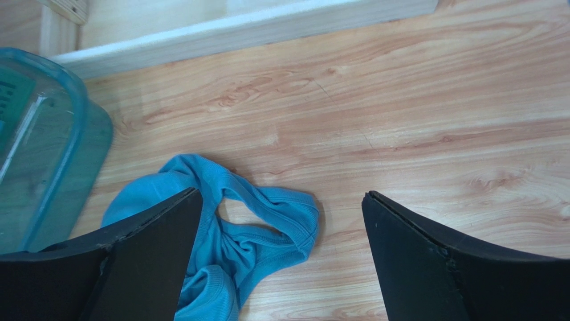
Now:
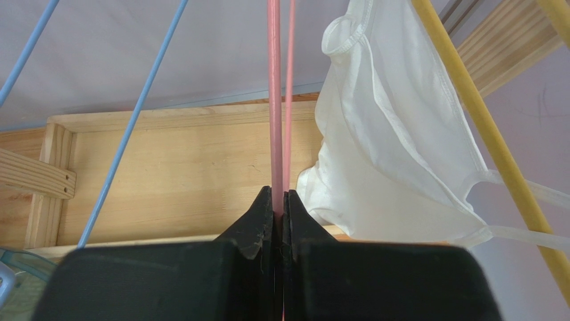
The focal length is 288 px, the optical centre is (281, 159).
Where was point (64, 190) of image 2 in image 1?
[73, 9]
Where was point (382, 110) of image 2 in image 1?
out of view
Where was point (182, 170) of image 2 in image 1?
out of view
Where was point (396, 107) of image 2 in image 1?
out of view
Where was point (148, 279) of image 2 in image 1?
on the gripper
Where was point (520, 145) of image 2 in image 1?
out of view
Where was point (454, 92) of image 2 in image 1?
out of view
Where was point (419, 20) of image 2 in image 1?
out of view
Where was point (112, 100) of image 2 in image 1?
out of view
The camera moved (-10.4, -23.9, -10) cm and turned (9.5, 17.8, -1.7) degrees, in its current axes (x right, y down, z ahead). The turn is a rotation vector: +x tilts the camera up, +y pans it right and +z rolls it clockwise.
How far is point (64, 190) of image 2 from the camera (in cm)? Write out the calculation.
Same point in image 1: (73, 9)
Lens distortion: small
Without the rotation = (73, 9) rotated by (-9.5, -17.8, 1.7) degrees = (-73, 18)
Disparity in y = 18 - 190 = -172 px
Pixels from centre = 18 - 159 = -141 px
Depth = (focal length * move down - pixels from centre * move ahead) / disparity = (288 * (-23.9) - (-141) * (-10)) / (-172) = (-6883.2 - 1410) / (-172) = -8293.2 / (-172) = 48.2 cm
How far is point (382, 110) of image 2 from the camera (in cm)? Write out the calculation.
Same point in image 1: out of view, so can't triangulate
Depth by eye: about 26.5 cm
